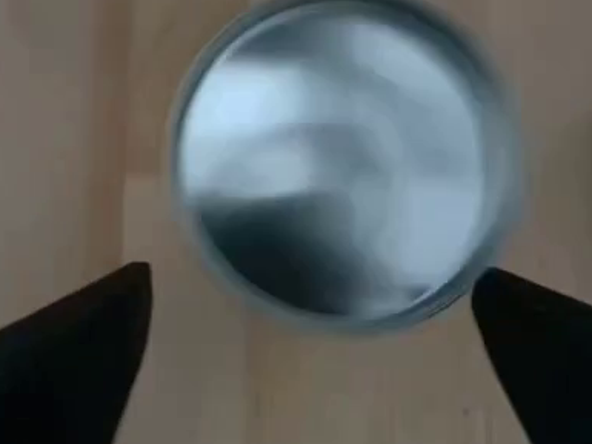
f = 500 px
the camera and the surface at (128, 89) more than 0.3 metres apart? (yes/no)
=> No
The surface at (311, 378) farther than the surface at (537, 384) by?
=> 0.103 metres
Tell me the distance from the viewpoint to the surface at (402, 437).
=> 0.196 metres
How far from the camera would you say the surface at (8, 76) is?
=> 0.181 metres
